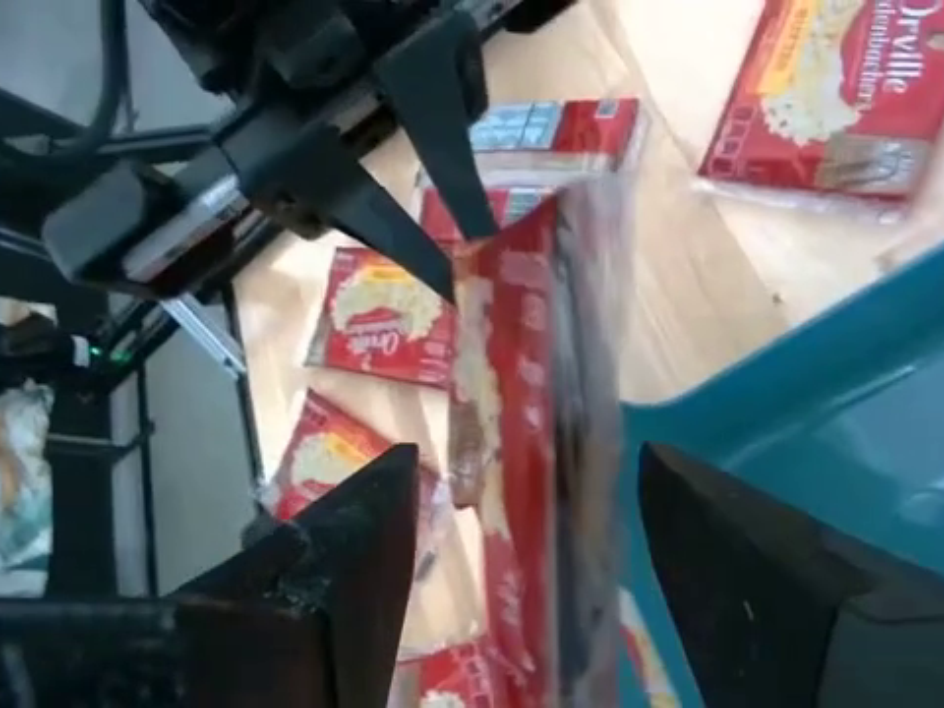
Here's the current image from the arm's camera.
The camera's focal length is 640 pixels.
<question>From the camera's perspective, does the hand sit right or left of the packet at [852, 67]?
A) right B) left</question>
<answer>B</answer>
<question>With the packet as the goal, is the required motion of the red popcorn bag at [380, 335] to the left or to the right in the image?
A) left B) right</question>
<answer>B</answer>
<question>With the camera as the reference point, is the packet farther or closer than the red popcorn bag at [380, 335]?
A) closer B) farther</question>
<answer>A</answer>
